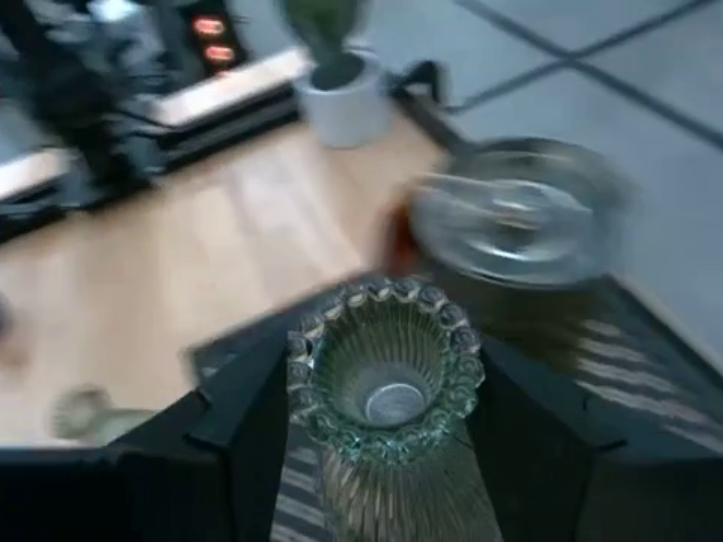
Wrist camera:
Camera distance of the spot at pixel column 436, row 237? Answer in m. No need to be exact. Just the number.
0.18
Camera distance of the spot at pixel column 689, row 97? Answer in m. No need to be exact. Just the number.
1.81
Camera distance of the spot at pixel column 582, row 336? Answer in m. No need to be exact. Just the number.
0.19
Camera distance of the spot at pixel column 255, row 401? Answer in m. No need to be exact. Just the number.
0.07
Camera distance of the spot at pixel column 521, row 434? Answer in m. No need to be exact. Just the number.
0.08
Camera distance of the spot at pixel column 512, row 73? Answer in m. No need to be exact. Just the number.
2.09
What distance is the spot at pixel column 64, row 307 from the camera at? Answer in m. No need to be exact. Just the number.
0.49
